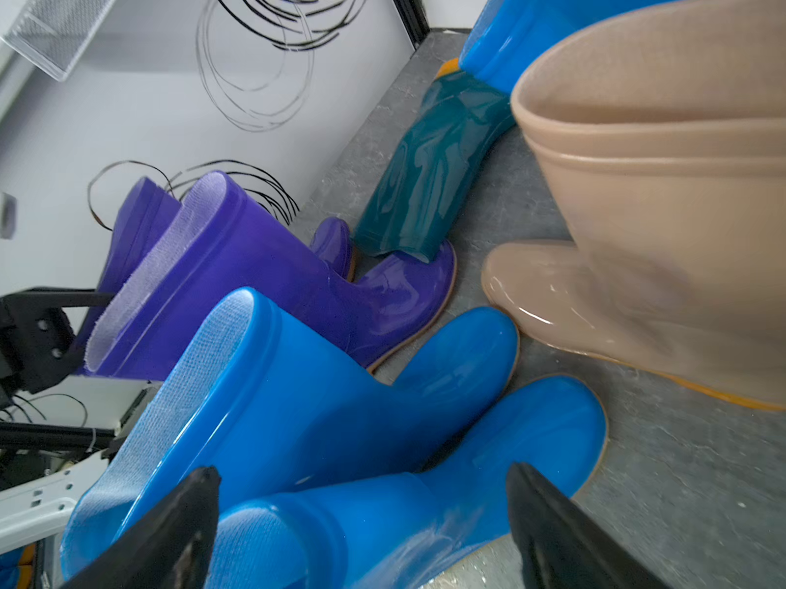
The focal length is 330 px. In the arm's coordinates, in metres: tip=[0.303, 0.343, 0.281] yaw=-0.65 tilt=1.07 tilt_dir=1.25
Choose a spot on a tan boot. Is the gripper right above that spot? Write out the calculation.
Tan boot: pixel (685, 229)
Where the gripper would land: (513, 492)
Gap right in the picture ≈ 0.104 m
Gap up in the picture ≈ 0.073 m
Picture right, in the arm's axes = (cos(yaw), sin(yaw)) = (cos(-0.65), sin(-0.65)) = (0.796, -0.605)
Picture up, in the arm's axes = (-sin(yaw), cos(yaw)) = (0.605, 0.796)
Move = gap right × picture right + gap up × picture up = 0.104 × (0.796, -0.605) + 0.073 × (0.605, 0.796) = (0.127, -0.005) m
New position = tip + move = (0.303, 0.343) + (0.127, -0.005) = (0.430, 0.338) m
Length of the move = √(0.127² + (-0.005)²) = 0.127 m
Lined up (within 0.02 m)? 0.127 ≥ 0.02, so no
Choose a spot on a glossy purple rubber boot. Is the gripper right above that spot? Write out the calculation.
Glossy purple rubber boot: pixel (223, 248)
Where the gripper would land: (513, 492)
Gap right in the picture ≈ -0.119 m
Gap up in the picture ≈ 0.130 m
Picture right, in the arm's axes = (cos(yaw), sin(yaw)) = (cos(-0.65), sin(-0.65)) = (0.796, -0.605)
Picture up, in the arm's axes = (-sin(yaw), cos(yaw)) = (0.605, 0.796)
Move = gap right × picture right + gap up × picture up = -0.119 × (0.796, -0.605) + 0.130 × (0.605, 0.796) = (-0.016, 0.175) m
New position = tip + move = (0.303, 0.343) + (-0.016, 0.175) = (0.287, 0.518) m
Length of the move = √((-0.016)² + 0.175²) = 0.176 m
Lined up (within 0.02 m)? 0.176 ≥ 0.02, so no
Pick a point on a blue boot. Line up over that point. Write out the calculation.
Blue boot: pixel (266, 408)
Where the gripper would land: (513, 492)
Gap right in the picture ≈ -0.071 m
Gap up in the picture ≈ 0.031 m
Picture right, in the arm's axes = (cos(yaw), sin(yaw)) = (cos(-0.65), sin(-0.65)) = (0.796, -0.605)
Picture up, in the arm's axes = (-sin(yaw), cos(yaw)) = (0.605, 0.796)
Move = gap right × picture right + gap up × picture up = -0.071 × (0.796, -0.605) + 0.031 × (0.605, 0.796) = (-0.038, 0.068) m
New position = tip + move = (0.303, 0.343) + (-0.038, 0.068) = (0.265, 0.411) m
Length of the move = √((-0.038)² + 0.068²) = 0.078 m
Lined up before moving (within 0.02 m)? 0.078 ≥ 0.02, so no
